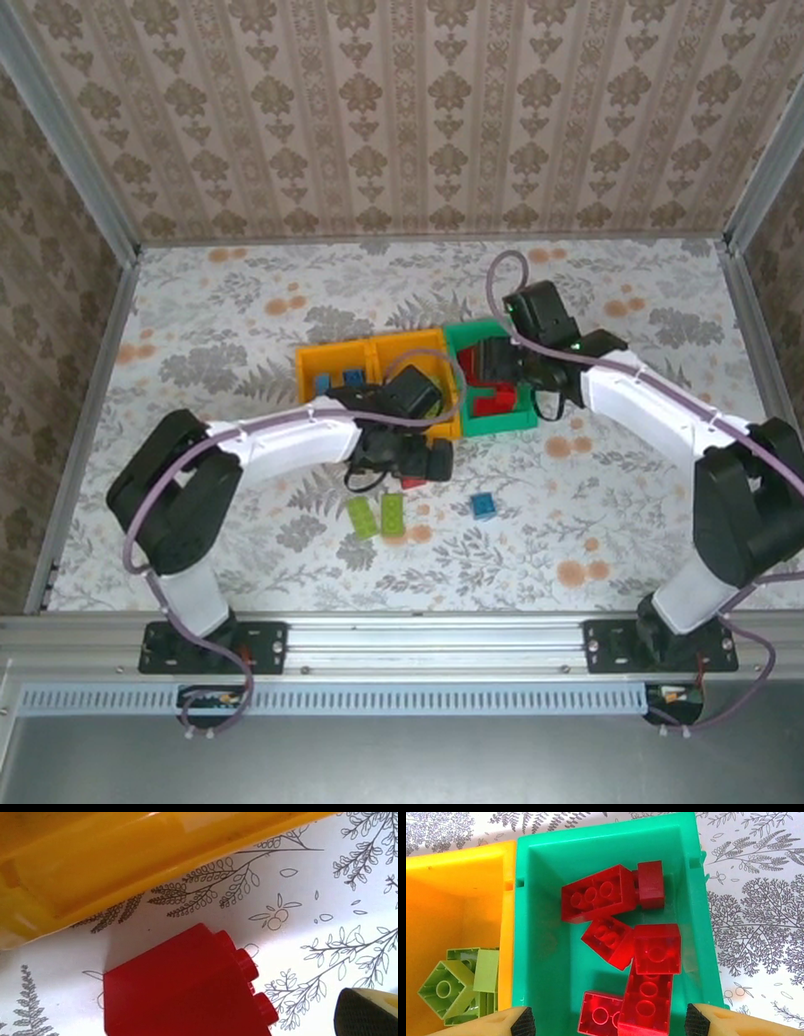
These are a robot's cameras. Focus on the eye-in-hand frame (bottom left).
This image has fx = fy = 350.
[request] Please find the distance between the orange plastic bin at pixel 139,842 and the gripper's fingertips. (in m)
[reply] 0.048
